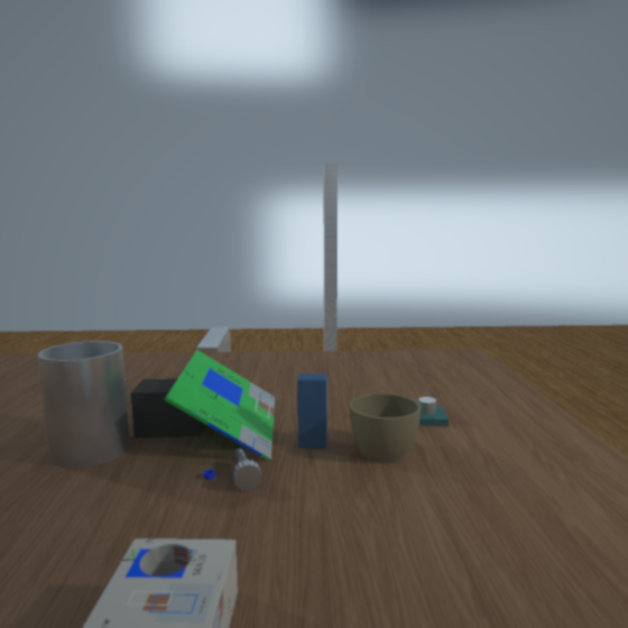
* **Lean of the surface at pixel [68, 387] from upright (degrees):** 0
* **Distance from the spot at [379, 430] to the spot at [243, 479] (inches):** 5.0
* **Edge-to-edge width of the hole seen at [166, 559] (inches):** 1.1
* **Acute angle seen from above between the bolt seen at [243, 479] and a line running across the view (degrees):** 73
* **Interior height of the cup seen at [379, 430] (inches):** 1.7
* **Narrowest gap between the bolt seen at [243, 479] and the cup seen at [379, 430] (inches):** 3.9
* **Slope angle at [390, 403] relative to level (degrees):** 86
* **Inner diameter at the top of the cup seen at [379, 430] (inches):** 2.5
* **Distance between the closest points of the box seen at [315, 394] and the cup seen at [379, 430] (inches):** 0.9
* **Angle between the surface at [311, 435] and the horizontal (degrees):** 90
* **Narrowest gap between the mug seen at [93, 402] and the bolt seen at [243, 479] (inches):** 4.6
